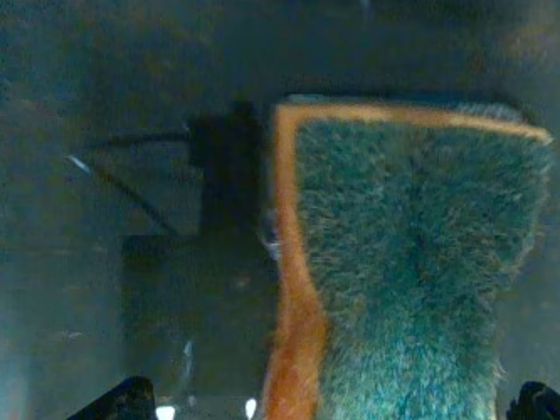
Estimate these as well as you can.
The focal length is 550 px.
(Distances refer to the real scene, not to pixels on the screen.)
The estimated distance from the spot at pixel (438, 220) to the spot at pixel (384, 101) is 3.5 centimeters.
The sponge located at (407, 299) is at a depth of 10.4 centimeters.
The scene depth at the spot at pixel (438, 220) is 10.3 centimeters.
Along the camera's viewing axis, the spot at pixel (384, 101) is 12.4 centimeters out.
